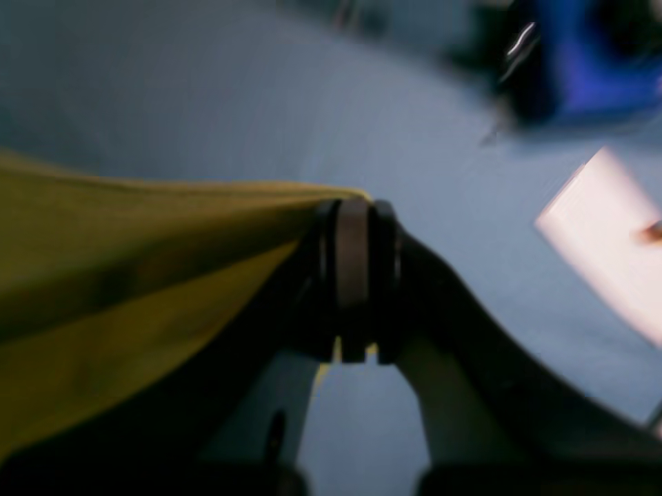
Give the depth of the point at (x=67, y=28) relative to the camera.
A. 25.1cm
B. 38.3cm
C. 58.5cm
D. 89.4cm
A
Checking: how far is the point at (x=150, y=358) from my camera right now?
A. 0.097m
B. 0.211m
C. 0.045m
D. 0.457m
B
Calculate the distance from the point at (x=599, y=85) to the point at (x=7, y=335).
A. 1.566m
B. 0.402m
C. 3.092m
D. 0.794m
B
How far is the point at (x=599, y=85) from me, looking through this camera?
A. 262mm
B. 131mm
A
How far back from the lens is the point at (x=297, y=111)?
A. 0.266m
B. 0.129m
A
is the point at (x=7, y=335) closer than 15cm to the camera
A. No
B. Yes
A
